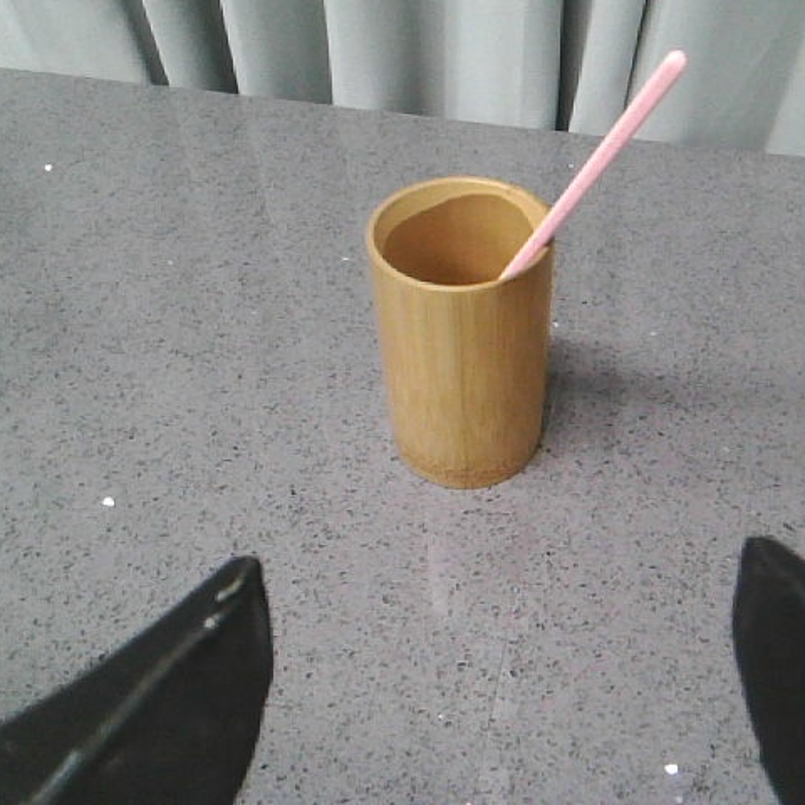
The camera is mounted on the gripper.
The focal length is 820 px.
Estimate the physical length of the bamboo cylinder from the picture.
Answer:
147mm
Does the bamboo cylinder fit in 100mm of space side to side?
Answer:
Yes
